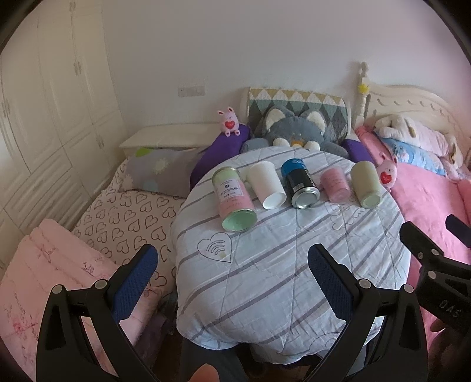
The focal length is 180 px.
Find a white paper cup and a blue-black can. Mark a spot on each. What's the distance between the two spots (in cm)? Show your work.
White paper cup: pixel (266, 185), depth: about 35.0 cm
Blue-black can: pixel (300, 183), depth: about 34.2 cm
Difference across the image: about 6.8 cm
Depth difference = 35.0 - 34.2 = 0.8 cm
Total distance = sqrt(difference across the image^2 + depth difference^2) = sqrt(6.8^2 + 0.8^2) = 6.8 cm
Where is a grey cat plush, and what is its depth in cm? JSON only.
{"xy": [294, 132], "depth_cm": 91.5}
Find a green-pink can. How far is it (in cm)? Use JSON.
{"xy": [234, 199], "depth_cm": 31.2}
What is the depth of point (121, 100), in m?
1.443
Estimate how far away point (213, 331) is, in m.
0.247
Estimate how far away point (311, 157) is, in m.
0.509
